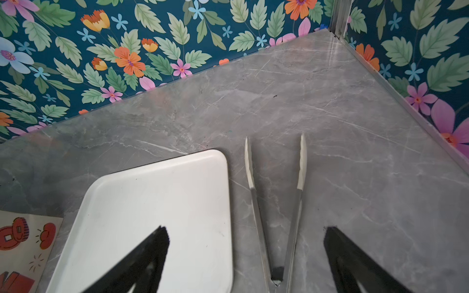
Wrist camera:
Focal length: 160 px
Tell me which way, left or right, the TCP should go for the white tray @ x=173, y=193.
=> left
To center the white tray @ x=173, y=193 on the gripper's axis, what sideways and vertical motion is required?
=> left 12.9 cm, then down 12.9 cm
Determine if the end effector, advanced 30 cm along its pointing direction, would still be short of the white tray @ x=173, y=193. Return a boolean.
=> false
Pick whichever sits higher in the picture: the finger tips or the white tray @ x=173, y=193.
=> the white tray @ x=173, y=193
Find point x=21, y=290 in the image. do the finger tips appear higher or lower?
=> higher
